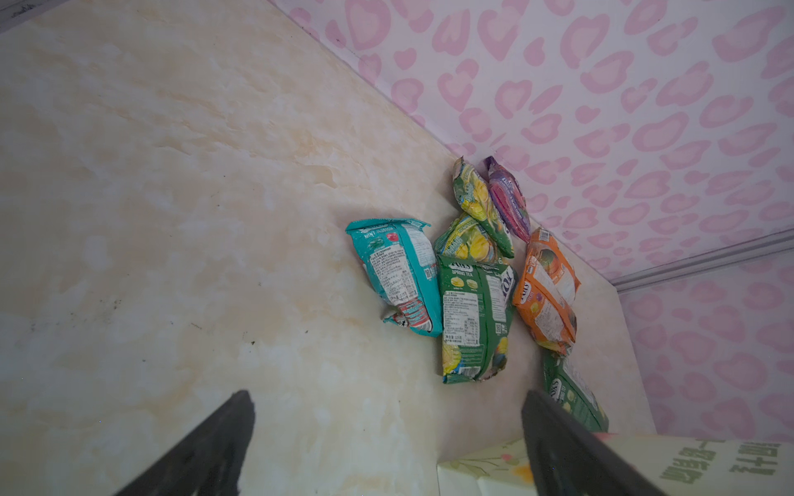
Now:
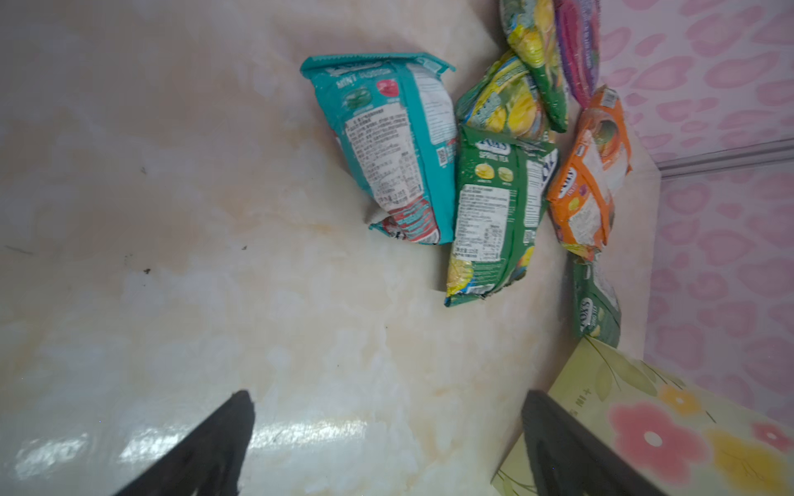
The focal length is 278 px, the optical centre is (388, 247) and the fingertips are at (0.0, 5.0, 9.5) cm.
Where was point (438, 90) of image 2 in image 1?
[421, 236]
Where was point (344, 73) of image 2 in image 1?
[368, 231]
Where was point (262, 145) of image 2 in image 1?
[320, 270]
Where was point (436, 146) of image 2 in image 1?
[423, 267]
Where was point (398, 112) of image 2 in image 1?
[399, 249]
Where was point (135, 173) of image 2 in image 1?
[255, 285]
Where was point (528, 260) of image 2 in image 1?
[505, 349]
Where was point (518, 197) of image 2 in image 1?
[484, 299]
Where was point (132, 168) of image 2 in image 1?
[254, 282]
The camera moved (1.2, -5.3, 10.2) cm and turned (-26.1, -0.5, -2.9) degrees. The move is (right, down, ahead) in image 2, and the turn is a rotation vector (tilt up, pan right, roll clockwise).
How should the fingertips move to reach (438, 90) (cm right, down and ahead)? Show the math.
In image 1: (421, 236)
Lens distortion: small
Without the rotation = (421, 236) rotated by (26.1, 0.5, 2.9) degrees = (432, 99)
Shift in y = 99 - 90 = 9 px, too small to triangulate
Depth by eye ≈ 21.5 cm
Right of the camera ≈ 3.9 cm
Down from the camera ≈ -11.3 cm
From the fingertips = (right, down, depth) - fingertips = (3.9, -11.3, 21.5) - (0.0, 5.0, 9.5) = (3.9, -16.3, 12.0) cm
Between the fingers? no
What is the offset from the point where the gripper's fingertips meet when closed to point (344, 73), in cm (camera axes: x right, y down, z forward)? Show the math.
In image 1: (368, 231)
Lens distortion: small
Without the rotation = (368, 231) rotated by (26.1, 0.5, 2.9) degrees = (372, 89)
Shift in x = 372 - 344 = 28 px
Pixels from centre = 372 - 388 = -16 px
Depth = (focal length · move right - pixels from centre · move ahead) / shift = (278 · 1.2 - (-16) · 10.2) / 28 = (333.6 - (-163.2)) / 28 = 496.8 / 28 = 17.7 cm
Right of the camera ≈ -2.8 cm
Down from the camera ≈ -10.3 cm
From the fingertips = (right, down, depth) - fingertips = (-2.8, -10.3, 17.7) - (0.0, 5.0, 9.5) = (-2.8, -15.3, 8.2) cm
Between the fingers? no
